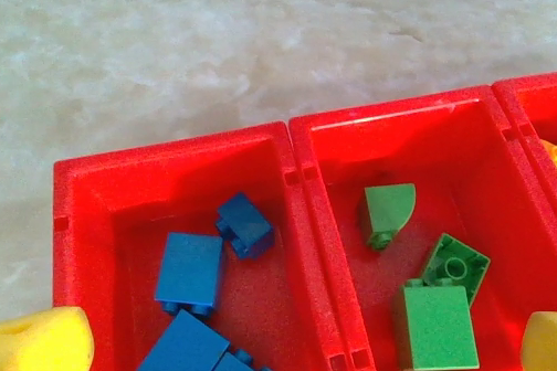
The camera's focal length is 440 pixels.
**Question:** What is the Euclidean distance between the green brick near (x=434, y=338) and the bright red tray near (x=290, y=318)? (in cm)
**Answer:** 9.0

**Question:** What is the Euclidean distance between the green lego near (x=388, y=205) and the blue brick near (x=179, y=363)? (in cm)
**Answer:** 14.5

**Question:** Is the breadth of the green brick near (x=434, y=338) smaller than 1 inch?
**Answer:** no

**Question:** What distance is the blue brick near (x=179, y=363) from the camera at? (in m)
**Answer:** 0.221

